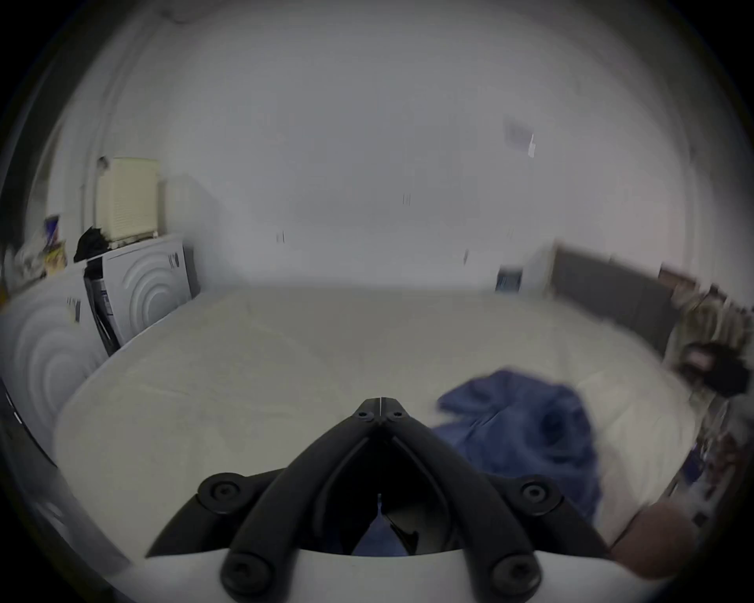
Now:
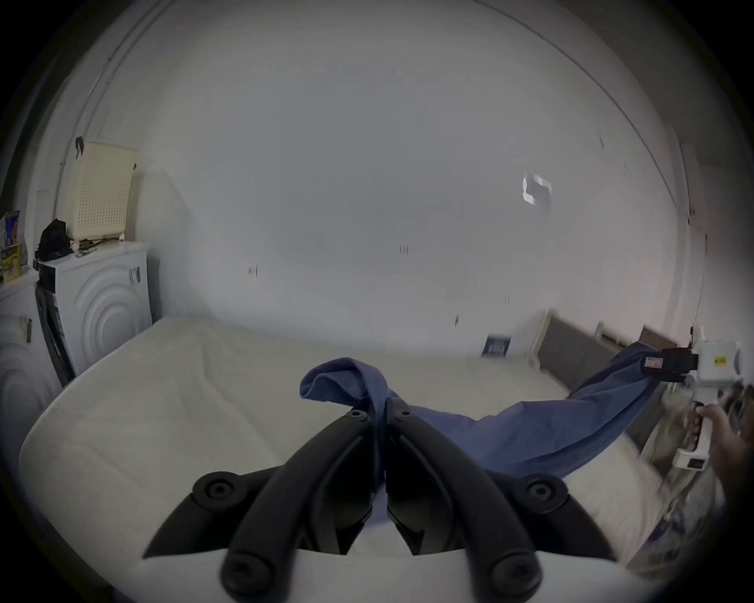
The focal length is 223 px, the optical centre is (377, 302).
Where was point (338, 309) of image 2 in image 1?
[357, 256]
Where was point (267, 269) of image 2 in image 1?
[291, 232]
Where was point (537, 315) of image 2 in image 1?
[543, 245]
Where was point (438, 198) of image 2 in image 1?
[428, 149]
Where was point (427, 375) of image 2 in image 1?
[443, 300]
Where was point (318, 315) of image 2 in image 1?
[340, 264]
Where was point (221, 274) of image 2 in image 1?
[251, 245]
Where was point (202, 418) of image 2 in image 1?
[245, 337]
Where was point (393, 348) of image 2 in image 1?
[411, 286]
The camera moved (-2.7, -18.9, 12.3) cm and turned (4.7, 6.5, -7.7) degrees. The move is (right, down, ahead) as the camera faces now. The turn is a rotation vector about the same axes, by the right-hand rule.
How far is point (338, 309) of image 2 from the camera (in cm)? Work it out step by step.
Match in image 1: (357, 256)
Lens distortion: small
Without the rotation = (357, 256) rotated by (-4.7, -6.5, 7.7) degrees = (337, 270)
Disparity in y = 270 - 309 = -39 px
Pixels from centre = 270 - 302 = -32 px
Depth = (focal length * move down - pixels from centre * move ahead) / disparity = (223 * (-18.9) - (-32) * 12.3) / (-39) = (-4214.7 - (-393.6)) / (-39) = -3821.1 / (-39) = 98.0 cm
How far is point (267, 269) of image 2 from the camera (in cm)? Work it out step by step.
Match in image 1: (291, 232)
Lens distortion: too large to triangulate
Depth: about 89.5 cm
